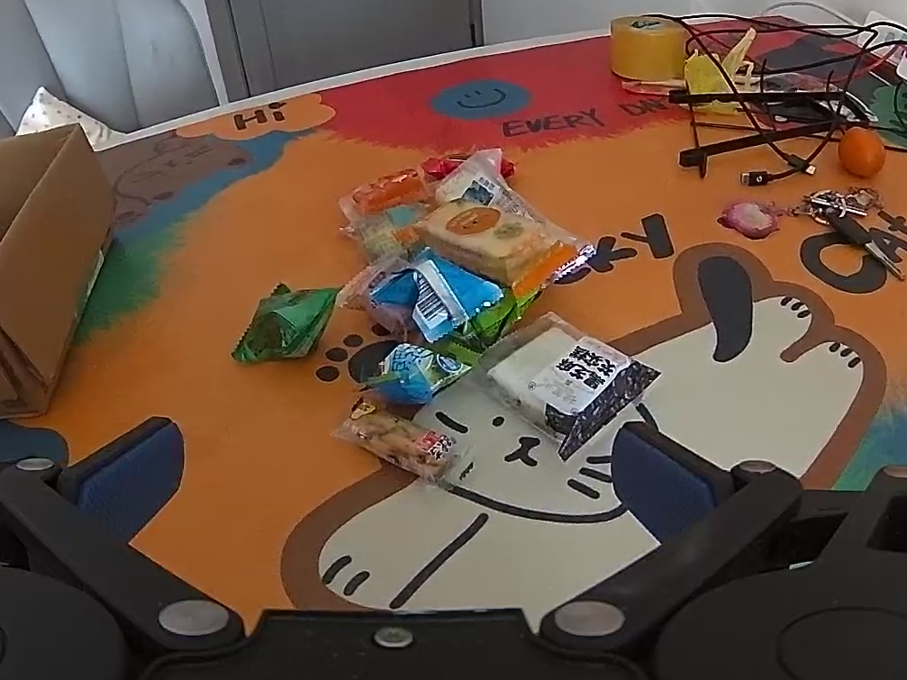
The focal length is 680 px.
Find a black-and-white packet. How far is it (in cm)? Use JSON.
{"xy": [572, 380], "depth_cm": 30.1}
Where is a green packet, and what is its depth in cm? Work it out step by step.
Location: (284, 324)
Edges: (256, 307), (318, 341)
Size in the image = √((318 − 256)² + (341 − 307)²) = 71 px
True size ≈ 3.9 cm
Distance = focal length × true size ÷ size in the image = 680 × 3.9 ÷ 71 = 37.4 cm
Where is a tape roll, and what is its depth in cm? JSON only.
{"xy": [644, 46], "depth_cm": 60.8}
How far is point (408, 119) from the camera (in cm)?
60.9
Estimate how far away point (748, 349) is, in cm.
34.0
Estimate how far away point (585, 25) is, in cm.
149.2
